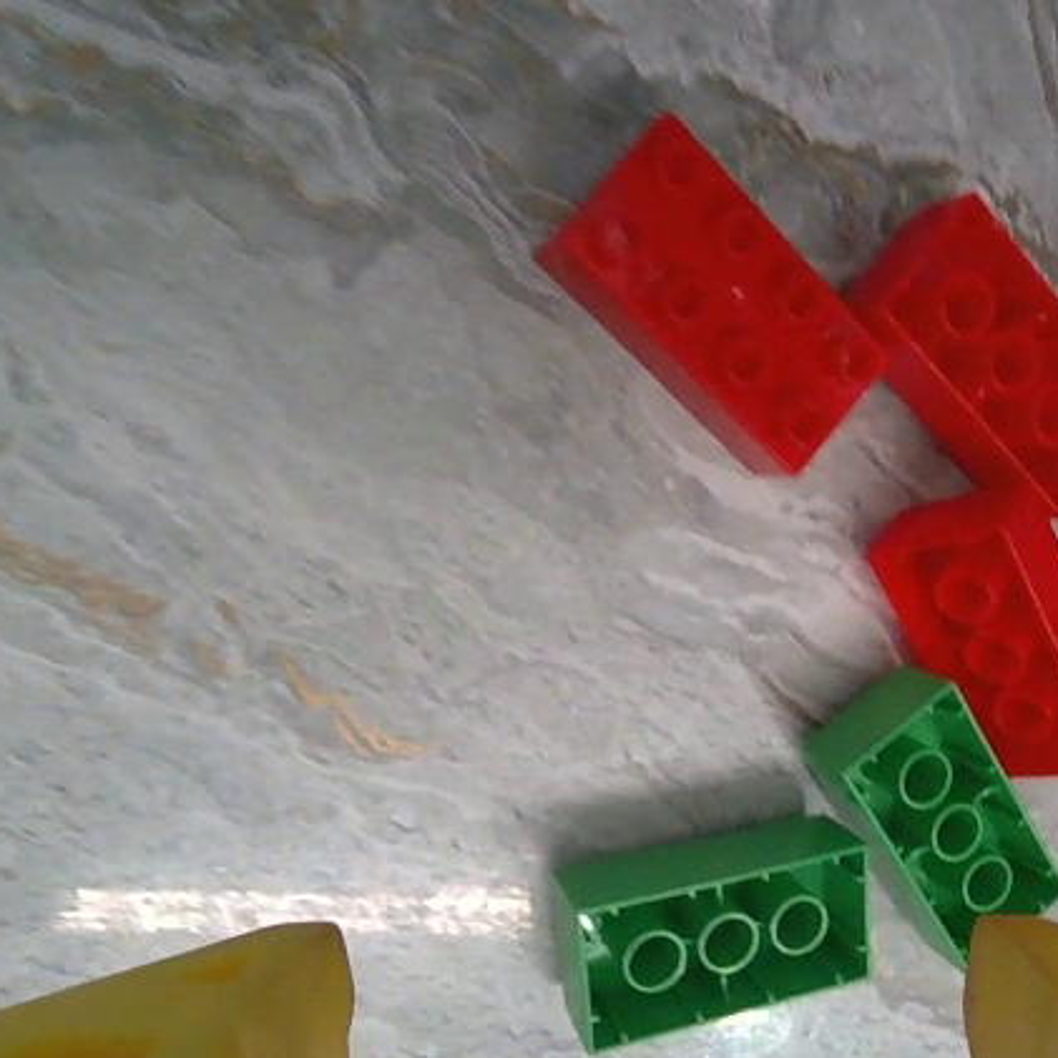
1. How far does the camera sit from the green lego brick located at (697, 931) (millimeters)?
198 millimeters.
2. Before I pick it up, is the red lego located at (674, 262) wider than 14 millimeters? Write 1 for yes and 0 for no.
1
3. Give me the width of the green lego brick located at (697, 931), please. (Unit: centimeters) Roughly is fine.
4 centimeters.
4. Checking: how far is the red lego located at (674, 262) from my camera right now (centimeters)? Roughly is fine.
18 centimeters.
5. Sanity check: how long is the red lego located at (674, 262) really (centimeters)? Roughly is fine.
6 centimeters.
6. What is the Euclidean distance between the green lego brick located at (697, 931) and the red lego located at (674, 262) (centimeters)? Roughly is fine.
13 centimeters.
